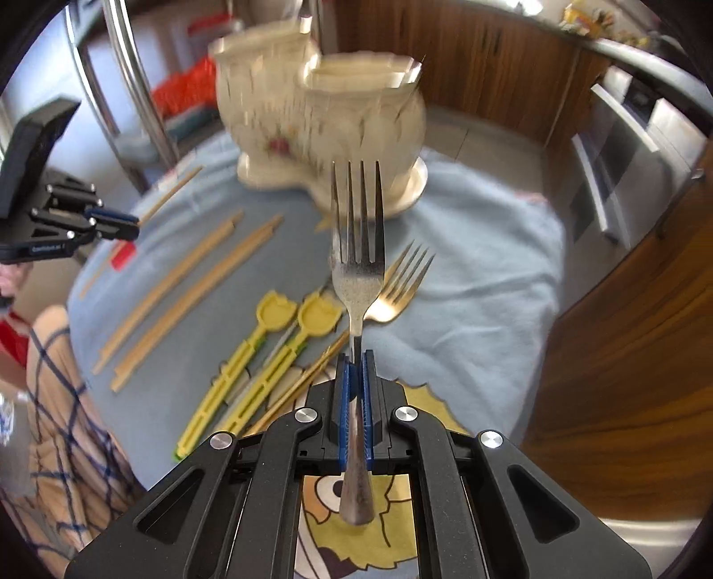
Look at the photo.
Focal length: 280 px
How far into the scene is the silver fork @ (358, 283), counting from the camera? Tell me briefly.

The depth is 12.3 cm.

How far away does point (245, 406) sit from the point where this was shot? Tell me briefly.

Roughly 14.6 cm.

Point (173, 183) is how far from the camera? Tell me briefly.

I'd estimate 26.5 cm.

